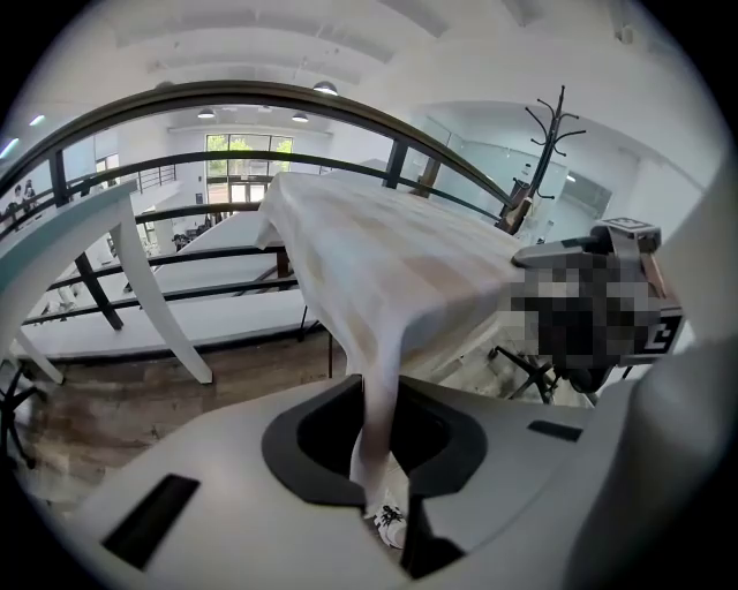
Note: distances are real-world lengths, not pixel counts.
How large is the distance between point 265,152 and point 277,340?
2.387 ft

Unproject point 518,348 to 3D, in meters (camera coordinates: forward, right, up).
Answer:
(1.058, 1.190, -0.442)

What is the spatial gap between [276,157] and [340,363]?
84.8cm

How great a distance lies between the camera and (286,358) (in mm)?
675

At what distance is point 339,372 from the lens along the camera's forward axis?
709 mm

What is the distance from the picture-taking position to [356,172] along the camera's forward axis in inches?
24.30

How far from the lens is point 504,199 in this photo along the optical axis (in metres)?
1.097

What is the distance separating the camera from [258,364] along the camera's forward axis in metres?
0.608

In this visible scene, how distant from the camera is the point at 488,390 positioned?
77.9 centimetres

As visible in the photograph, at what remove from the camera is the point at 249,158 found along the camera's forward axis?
0.421 m

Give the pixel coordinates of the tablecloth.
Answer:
(391, 252)

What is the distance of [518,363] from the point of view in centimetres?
86.0

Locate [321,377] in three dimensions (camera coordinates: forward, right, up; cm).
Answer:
(65.6, -17.8, -34.9)
